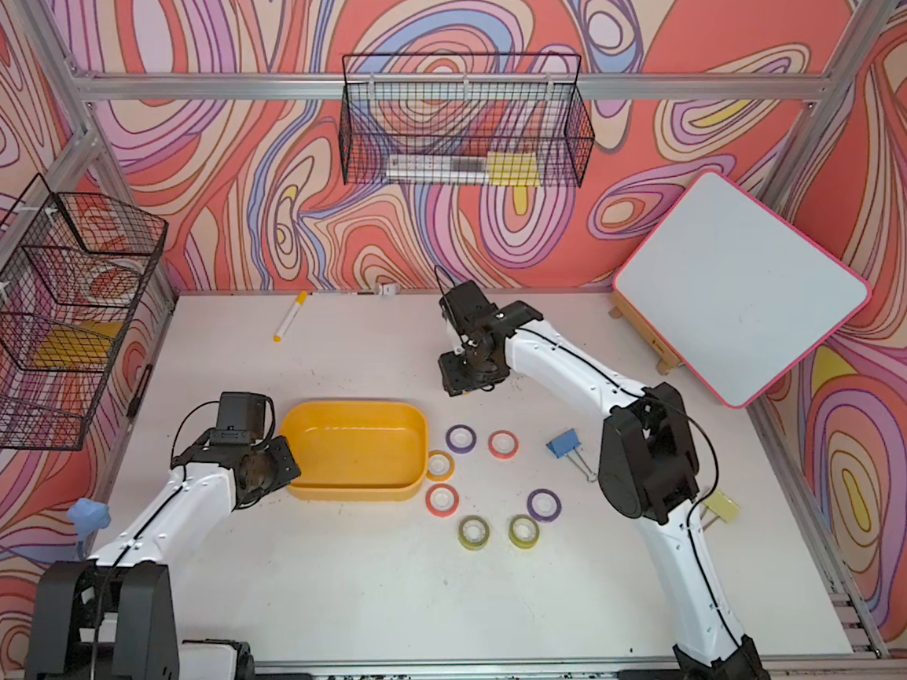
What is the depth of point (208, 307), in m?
1.245
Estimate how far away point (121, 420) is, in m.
1.080
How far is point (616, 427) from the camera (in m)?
0.584
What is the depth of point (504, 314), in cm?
75.1
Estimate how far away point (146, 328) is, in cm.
119.0
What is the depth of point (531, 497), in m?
0.929
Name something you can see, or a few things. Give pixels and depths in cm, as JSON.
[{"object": "yellow item in left basket", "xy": [78, 344], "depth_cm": 72.5}, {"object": "blue cloth", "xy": [89, 516], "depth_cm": 67.0}]
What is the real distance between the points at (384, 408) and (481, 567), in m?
0.299
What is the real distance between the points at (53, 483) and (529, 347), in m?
0.745
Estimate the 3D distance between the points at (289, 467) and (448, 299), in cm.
33.0
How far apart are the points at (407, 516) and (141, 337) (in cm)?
66.8
